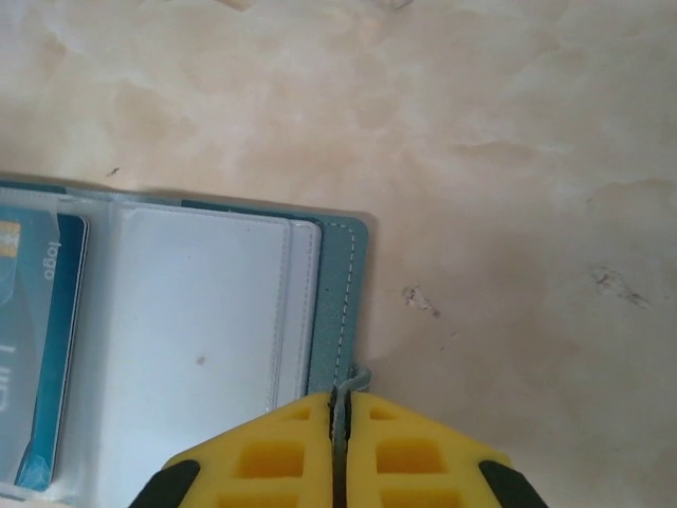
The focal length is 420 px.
Prompt: Distance of pixel (377, 311) from camera < 29 centimeters? Write 1 for yes and 0 for no.
Response: 1

Prompt: Is pixel (231, 18) nearer the camera than pixel (657, 293) is? Write 1 for yes and 0 for no.
Response: 0

Prompt: I'd like the distance from the camera to pixel (224, 223). Answer in a sentence.
Response: The z-distance from the camera to pixel (224, 223) is 12.3 centimeters.

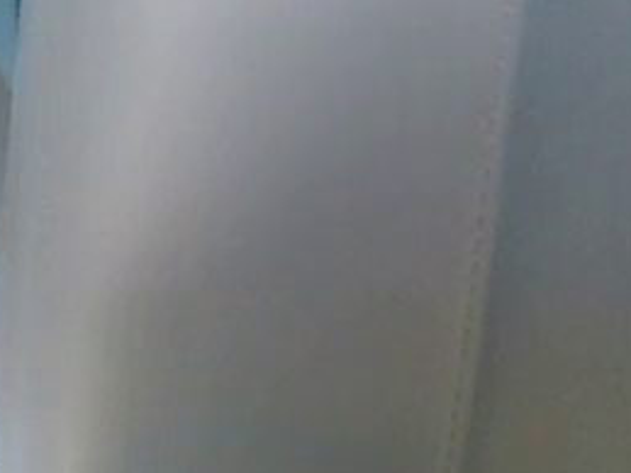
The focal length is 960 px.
Prompt: Distance of pixel (595, 142) from camera < 20 centimeters? Write 1 for yes and 0 for no.
Response: 1

Prompt: I'd like the distance from the camera to pixel (13, 30). Answer in a sentence.
Response: The z-distance from the camera to pixel (13, 30) is 9.8 centimeters.

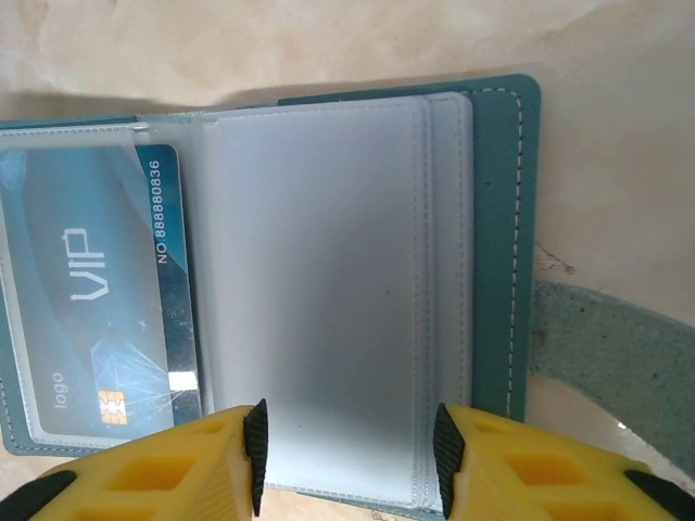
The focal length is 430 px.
Prompt: Distance of pixel (68, 183) from camera < 30 centimeters? Write 1 for yes and 0 for no.
Response: 1

Prompt: I'd like the distance from the camera to pixel (656, 181). Answer in a sentence.
Response: The z-distance from the camera to pixel (656, 181) is 8.2 centimeters.

